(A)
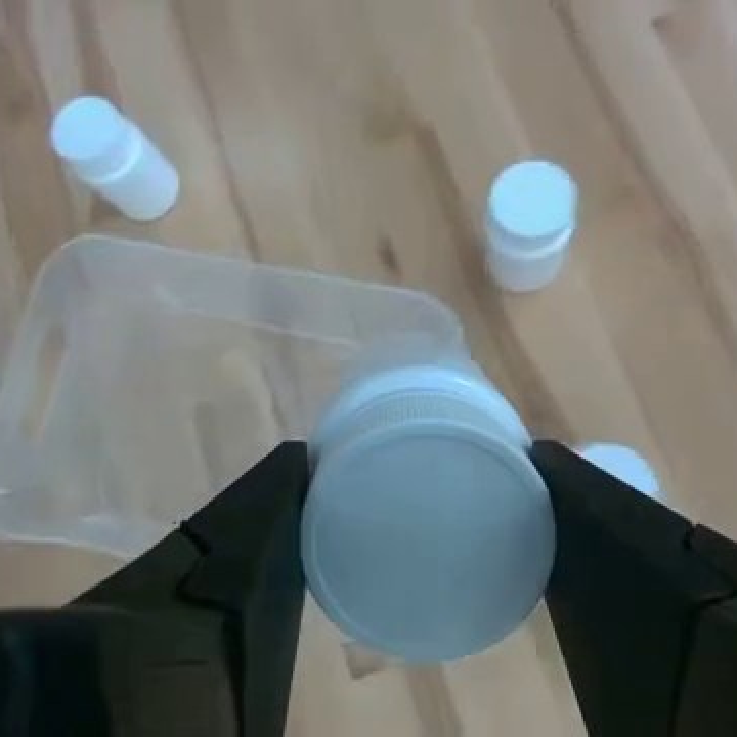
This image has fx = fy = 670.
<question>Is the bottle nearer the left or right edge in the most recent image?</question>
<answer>Left.</answer>
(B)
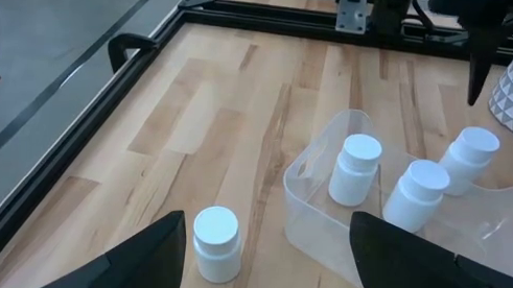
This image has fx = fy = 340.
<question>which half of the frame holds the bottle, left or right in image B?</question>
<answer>Right.</answer>
